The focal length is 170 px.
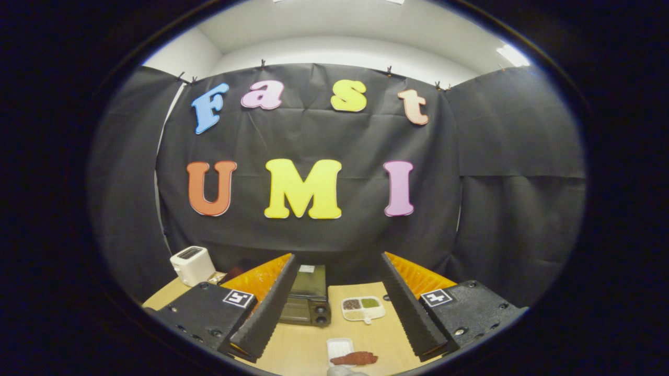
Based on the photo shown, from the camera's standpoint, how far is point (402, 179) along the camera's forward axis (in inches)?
30.41

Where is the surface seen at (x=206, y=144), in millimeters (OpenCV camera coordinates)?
(-701, -278, 647)

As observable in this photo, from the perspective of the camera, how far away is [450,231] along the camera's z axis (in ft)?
2.631

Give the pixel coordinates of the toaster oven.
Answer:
(307, 300)

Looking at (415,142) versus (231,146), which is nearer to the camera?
(231,146)

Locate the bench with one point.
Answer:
(308, 350)

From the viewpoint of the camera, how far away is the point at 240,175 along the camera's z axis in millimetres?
694

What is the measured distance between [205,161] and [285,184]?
480 millimetres

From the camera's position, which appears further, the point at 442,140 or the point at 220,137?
the point at 442,140

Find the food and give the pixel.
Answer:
(354, 358)

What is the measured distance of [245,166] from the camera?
2.300 feet

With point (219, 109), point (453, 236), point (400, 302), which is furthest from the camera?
point (453, 236)

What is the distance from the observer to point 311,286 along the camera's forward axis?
42.3 centimetres

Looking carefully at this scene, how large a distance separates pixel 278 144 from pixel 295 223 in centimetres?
42.8

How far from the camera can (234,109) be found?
26.30 inches

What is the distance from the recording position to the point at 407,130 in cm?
79.6

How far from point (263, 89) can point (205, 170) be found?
58.7 centimetres

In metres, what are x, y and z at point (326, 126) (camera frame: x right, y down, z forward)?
(-0.062, -0.357, 0.757)

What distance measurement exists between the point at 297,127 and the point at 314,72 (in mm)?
430

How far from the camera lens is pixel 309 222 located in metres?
0.745
